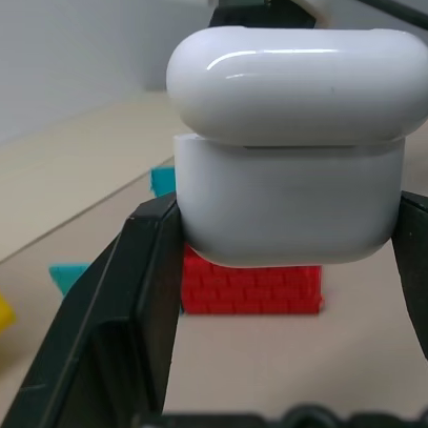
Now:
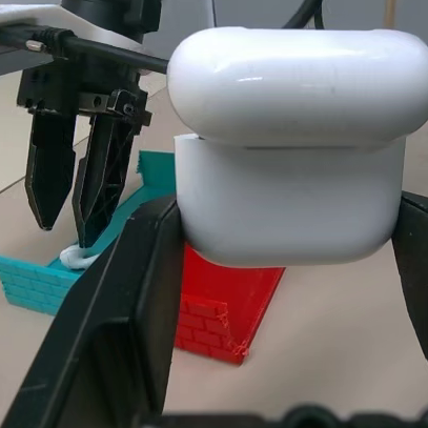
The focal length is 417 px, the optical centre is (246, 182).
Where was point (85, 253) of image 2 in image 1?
hidden
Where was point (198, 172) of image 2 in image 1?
moved
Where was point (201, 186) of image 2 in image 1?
moved
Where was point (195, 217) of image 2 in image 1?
moved
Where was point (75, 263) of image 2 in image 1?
hidden
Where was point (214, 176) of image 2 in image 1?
moved
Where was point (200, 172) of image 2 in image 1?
moved
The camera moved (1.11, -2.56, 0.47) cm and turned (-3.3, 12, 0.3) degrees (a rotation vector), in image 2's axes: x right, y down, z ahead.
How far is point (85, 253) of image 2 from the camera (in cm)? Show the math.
In image 1: hidden, so can't triangulate
Estimated depth ≈ 23.7 cm
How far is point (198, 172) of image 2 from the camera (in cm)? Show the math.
In image 1: it moved, so can't triangulate
Estimated depth ≈ 8.5 cm
